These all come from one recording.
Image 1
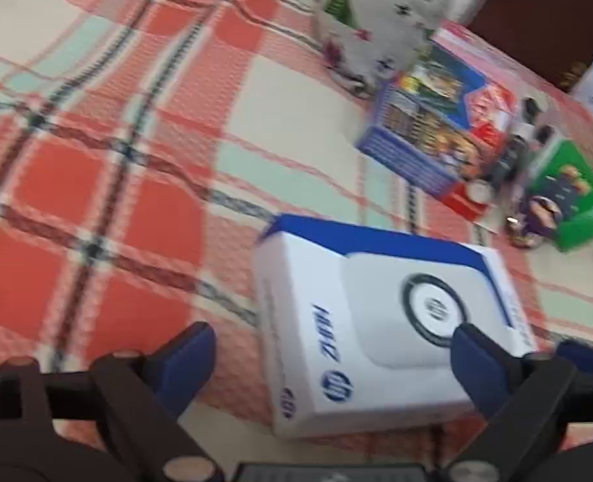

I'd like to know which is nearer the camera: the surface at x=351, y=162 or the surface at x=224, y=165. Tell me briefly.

Closer: the surface at x=224, y=165

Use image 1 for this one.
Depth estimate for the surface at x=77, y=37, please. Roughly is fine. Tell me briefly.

Close to 9 inches.

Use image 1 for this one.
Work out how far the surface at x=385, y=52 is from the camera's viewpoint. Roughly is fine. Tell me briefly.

Depth: 11 inches.

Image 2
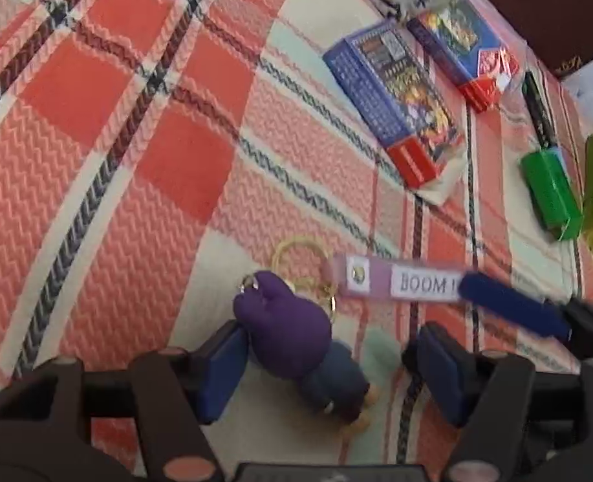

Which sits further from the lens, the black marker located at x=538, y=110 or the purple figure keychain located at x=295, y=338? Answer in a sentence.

The black marker is deeper.

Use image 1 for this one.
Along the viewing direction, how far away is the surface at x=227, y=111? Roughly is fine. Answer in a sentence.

The surface at x=227, y=111 sits about 9 inches away.

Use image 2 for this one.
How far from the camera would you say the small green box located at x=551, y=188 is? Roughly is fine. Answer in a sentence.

The small green box located at x=551, y=188 sits about 13 inches away.

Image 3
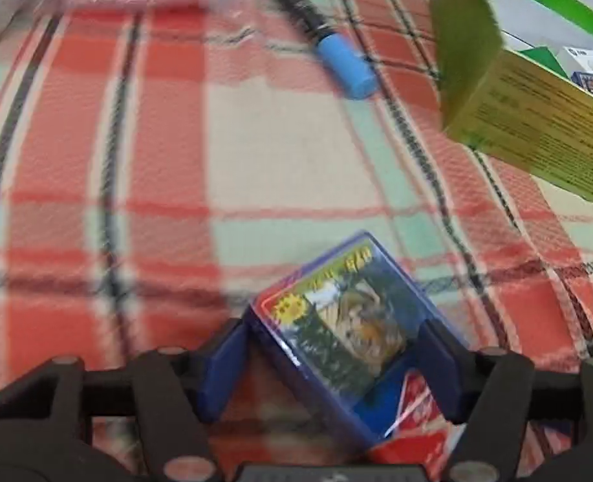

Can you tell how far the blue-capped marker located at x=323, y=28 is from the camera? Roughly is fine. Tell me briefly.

Roughly 10 inches.

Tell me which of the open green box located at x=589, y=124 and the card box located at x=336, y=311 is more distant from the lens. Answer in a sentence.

It's the open green box.

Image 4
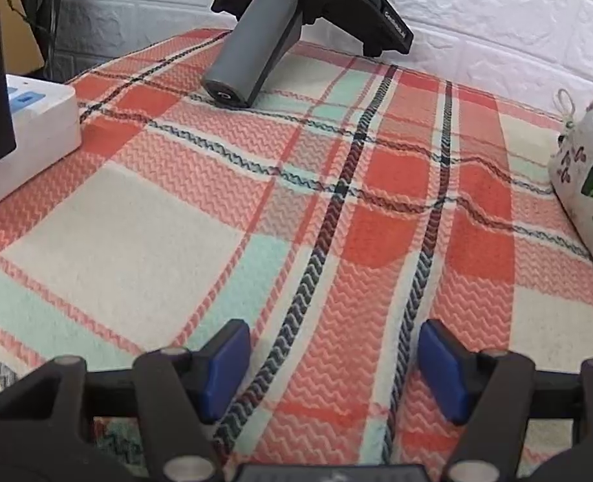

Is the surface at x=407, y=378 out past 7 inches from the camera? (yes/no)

No.

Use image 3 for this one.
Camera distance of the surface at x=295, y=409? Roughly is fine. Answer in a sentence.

It's about 6 inches away.

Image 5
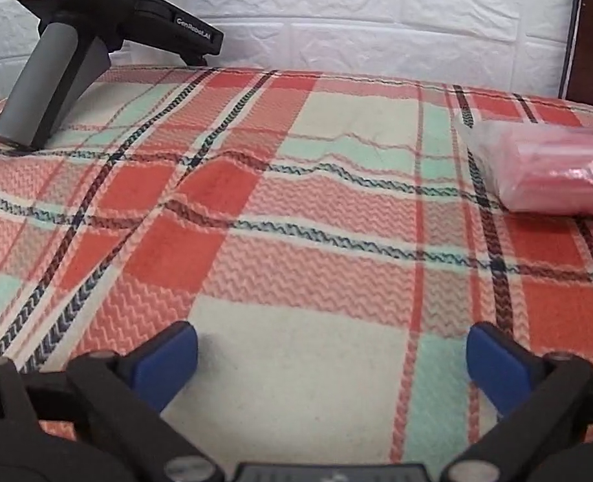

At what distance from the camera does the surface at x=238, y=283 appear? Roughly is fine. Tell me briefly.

About 7 inches.

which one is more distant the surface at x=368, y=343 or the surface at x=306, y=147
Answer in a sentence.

The surface at x=306, y=147 is further.

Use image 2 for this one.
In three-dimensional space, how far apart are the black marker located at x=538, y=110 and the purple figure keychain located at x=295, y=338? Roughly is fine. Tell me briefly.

Just about 15 inches.

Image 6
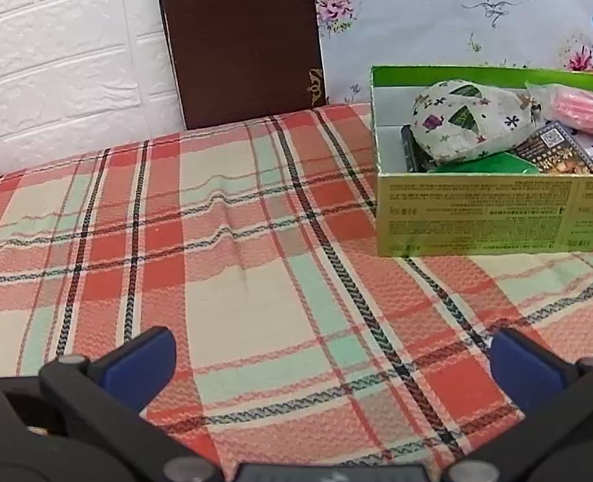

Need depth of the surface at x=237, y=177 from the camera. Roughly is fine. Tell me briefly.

Roughly 17 inches from the viewpoint.

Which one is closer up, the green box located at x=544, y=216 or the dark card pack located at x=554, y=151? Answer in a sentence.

The nearer one is the green box.

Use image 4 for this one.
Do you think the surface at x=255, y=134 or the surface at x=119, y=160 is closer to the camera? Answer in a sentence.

The surface at x=119, y=160 is nearer the lens.

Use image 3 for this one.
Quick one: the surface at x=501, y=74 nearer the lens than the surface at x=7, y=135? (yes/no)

No.

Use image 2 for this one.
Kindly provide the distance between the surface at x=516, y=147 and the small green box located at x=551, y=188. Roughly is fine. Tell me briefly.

Around 2 inches, point to point.

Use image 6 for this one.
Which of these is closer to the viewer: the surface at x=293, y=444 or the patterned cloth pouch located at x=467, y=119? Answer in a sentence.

I'd say the surface at x=293, y=444.

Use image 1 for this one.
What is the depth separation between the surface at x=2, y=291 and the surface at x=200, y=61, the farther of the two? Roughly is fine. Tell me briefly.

4 inches behind.

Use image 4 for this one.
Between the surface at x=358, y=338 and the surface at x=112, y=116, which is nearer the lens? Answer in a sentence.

It's the surface at x=358, y=338.

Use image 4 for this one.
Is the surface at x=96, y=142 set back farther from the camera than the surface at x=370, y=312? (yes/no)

Yes.

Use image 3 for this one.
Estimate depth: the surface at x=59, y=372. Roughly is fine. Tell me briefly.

3 inches.

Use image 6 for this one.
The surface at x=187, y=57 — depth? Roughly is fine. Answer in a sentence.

I'd estimate 20 inches.

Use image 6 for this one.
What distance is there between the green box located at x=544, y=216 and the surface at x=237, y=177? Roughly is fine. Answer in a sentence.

It's about 10 inches.

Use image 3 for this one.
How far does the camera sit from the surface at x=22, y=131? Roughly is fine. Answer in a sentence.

I'd estimate 7 inches.

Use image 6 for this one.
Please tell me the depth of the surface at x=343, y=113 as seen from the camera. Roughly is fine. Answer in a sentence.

Its depth is about 21 inches.

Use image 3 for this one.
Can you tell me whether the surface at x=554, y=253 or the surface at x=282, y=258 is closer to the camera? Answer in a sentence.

The closer one is the surface at x=282, y=258.

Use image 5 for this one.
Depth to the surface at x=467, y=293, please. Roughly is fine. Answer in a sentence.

The camera is 7 inches from the surface at x=467, y=293.

